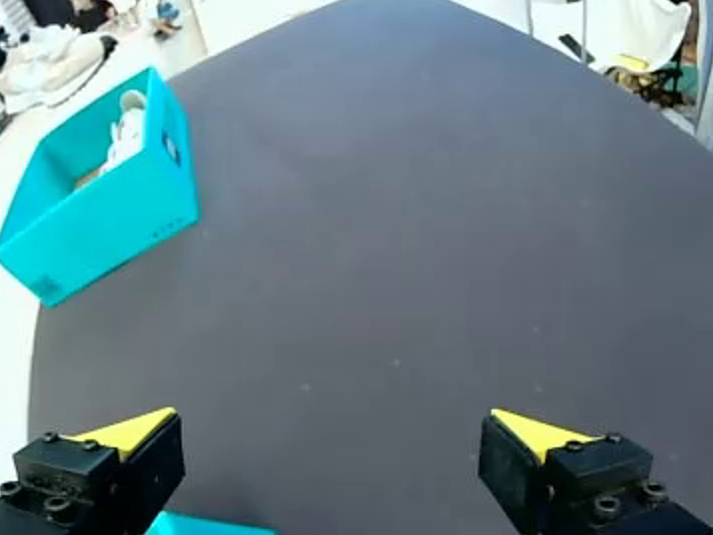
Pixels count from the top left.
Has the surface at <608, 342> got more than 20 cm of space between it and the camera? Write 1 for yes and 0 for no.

1

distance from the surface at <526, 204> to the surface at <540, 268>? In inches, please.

About 3.3 in.

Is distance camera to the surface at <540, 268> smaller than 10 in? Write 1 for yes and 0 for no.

0

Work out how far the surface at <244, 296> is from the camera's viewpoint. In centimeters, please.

About 45.5 cm.

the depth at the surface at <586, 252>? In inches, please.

About 14.8 in.

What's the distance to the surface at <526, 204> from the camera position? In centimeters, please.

About 42.8 cm.

